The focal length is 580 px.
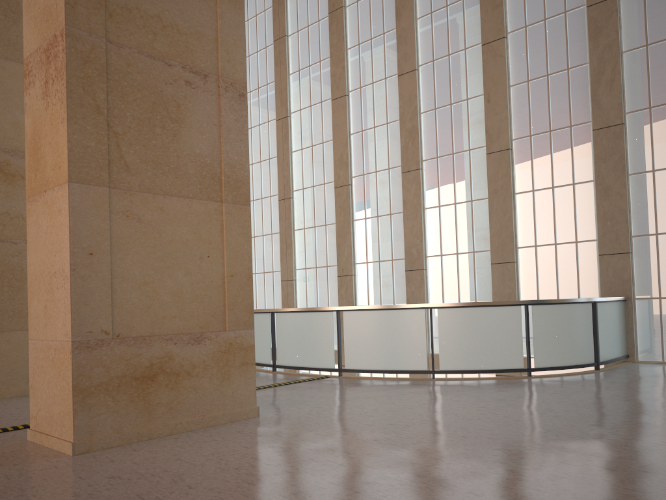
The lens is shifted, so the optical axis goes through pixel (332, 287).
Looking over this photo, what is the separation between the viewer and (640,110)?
605 inches

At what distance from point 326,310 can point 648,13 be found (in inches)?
456

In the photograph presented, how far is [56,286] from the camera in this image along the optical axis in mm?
7731

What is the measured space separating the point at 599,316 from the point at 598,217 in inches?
133

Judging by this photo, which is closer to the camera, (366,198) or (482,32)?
(482,32)

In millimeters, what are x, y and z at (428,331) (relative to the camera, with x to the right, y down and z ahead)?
(3298, 1519, 19922)

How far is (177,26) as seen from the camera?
8828 mm

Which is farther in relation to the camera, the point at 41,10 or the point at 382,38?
the point at 382,38

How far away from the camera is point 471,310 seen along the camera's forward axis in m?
13.3

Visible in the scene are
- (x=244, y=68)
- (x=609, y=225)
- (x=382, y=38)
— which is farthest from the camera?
(x=382, y=38)

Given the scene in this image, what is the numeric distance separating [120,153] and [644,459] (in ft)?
24.9

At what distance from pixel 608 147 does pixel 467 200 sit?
4.51m

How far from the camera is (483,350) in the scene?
1322 centimetres

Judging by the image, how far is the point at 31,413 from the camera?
833 centimetres

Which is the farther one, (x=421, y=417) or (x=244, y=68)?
(x=244, y=68)

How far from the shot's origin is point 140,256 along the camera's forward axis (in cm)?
820

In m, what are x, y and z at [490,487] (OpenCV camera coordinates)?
(1.52, 1.92, 5.55)

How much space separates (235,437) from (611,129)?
1346cm

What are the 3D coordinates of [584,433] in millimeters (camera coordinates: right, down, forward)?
(3327, 1924, 7617)

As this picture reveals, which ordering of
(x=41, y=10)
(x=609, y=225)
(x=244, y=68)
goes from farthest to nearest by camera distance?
(x=609, y=225)
(x=244, y=68)
(x=41, y=10)

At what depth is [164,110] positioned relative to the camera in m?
8.60

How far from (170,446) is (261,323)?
8996mm

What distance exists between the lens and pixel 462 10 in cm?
1904
